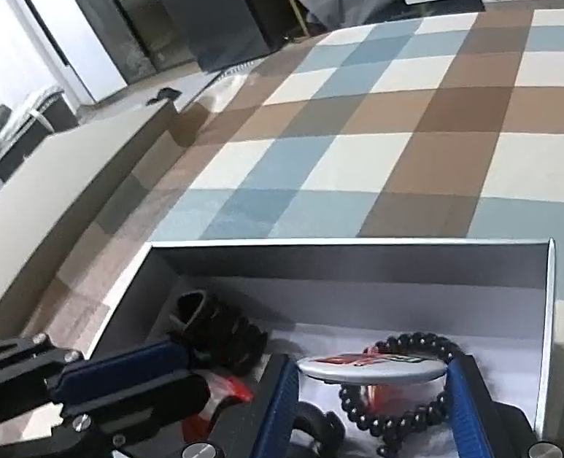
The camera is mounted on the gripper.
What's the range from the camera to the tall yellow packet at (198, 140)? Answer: I can't spot any tall yellow packet.
Find the open grey box. Give the pixel, then the depth in mm. Answer: (362, 254), 166mm
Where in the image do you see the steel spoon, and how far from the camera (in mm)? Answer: I can't spot any steel spoon.
